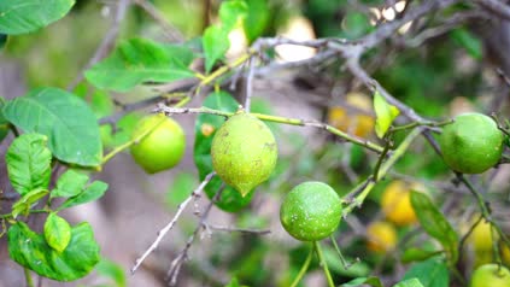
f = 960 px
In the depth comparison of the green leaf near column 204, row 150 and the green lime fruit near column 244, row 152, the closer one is the green lime fruit.
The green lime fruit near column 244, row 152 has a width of 0.05 m.
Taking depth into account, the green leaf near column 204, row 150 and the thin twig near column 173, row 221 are 0.13 m apart.
